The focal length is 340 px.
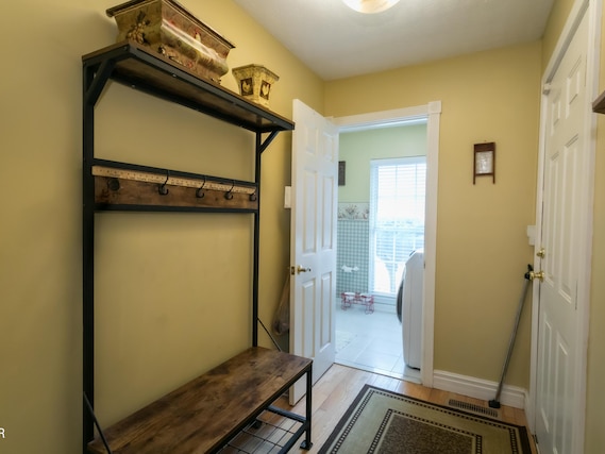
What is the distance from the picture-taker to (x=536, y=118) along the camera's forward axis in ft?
7.43

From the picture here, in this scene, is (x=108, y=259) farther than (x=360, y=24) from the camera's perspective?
No

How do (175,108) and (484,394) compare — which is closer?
(175,108)

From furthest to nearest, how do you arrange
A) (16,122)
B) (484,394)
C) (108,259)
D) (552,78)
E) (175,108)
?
(484,394), (552,78), (175,108), (108,259), (16,122)

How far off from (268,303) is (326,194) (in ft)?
3.19

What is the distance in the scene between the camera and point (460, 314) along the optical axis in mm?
2523

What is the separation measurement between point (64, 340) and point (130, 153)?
0.73m

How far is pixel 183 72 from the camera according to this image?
121cm

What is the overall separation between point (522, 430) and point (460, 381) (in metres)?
0.47

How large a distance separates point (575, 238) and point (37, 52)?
79.6 inches

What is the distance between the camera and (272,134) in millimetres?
1988

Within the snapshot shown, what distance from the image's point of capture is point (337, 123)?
2.91 meters

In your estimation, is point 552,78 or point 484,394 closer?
point 552,78

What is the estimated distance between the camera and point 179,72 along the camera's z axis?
3.93 ft

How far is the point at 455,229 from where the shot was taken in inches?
99.3

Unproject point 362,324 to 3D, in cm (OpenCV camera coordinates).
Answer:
(71, 118, 407)

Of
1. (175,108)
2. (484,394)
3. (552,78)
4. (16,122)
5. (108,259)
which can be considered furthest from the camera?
(484,394)

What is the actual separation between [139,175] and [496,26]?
7.37 ft

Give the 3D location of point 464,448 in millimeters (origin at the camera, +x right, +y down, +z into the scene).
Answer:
(909, 1245, 1916)

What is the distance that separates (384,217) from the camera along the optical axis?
4.73 meters

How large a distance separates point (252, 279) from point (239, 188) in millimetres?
582

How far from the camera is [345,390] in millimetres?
2499

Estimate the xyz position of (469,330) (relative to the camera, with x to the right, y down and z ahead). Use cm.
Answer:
(123, 76, 250)
